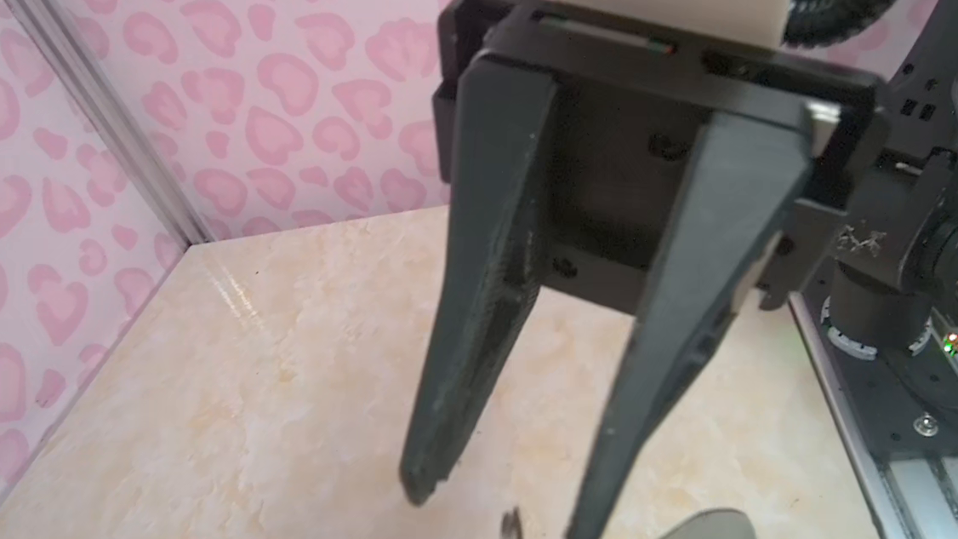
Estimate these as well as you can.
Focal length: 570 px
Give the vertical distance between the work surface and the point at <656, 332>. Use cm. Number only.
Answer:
29.3
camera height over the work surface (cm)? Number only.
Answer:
36.7
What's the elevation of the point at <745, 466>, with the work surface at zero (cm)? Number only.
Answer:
0.0
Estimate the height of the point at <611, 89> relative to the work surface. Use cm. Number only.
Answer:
31.5
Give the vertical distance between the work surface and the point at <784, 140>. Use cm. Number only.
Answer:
30.5
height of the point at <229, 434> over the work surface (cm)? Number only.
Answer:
0.0
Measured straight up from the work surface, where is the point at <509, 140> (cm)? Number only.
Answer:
31.4
